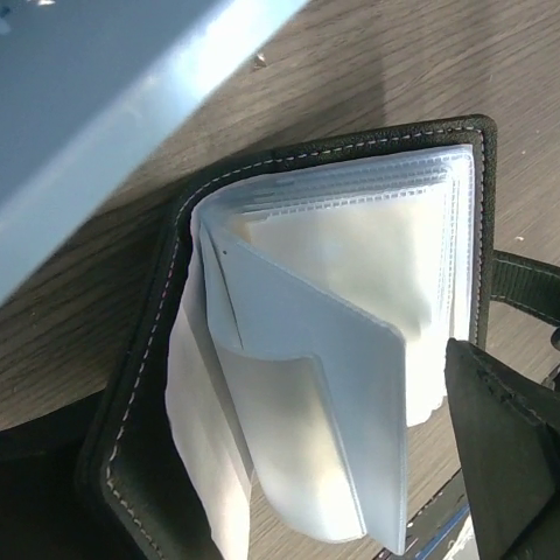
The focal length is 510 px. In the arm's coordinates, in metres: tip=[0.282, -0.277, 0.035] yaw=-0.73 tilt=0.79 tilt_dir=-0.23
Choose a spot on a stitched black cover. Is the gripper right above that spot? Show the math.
Stitched black cover: at (133, 483)
Going straight down, the gripper lands at: (281, 310)
Error right in the picture ≈ -0.066 m
Error up in the picture ≈ 0.021 m (measured in the arm's xy plane; from this camera angle, the point appears below the landing spot)
Picture right, in the arm's axes = (cos(yaw), sin(yaw)) = (cos(-0.73), sin(-0.73)) = (0.745, -0.667)
Picture up, in the arm's axes = (-sin(yaw), cos(yaw)) = (0.667, 0.745)
Move = error right × picture right + error up × picture up = -0.066 × (0.745, -0.667) + 0.021 × (0.667, 0.745) = (-0.035, 0.060) m
Goal = tip + move = (0.282, -0.277) + (-0.035, 0.060) = (0.247, -0.217) m
Length of the move = √((-0.035)² + 0.060²) = 0.069 m
Lined up (within 0.02 m)? 0.069 ≥ 0.02, so no
